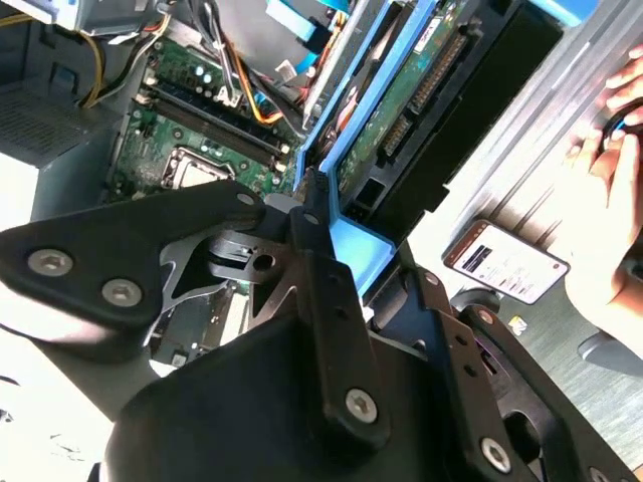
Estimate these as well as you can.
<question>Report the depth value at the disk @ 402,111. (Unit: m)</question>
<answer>Roughly 0.120 m from the viewpoint.</answer>
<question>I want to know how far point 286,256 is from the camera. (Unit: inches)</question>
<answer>Around 4.4 in.</answer>
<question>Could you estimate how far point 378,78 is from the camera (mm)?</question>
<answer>About 142 mm.</answer>
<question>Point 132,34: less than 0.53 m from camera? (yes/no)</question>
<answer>yes</answer>
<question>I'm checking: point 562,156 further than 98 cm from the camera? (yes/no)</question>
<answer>no</answer>
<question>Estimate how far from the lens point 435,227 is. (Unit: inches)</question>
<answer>Its depth is about 19.4 in.</answer>
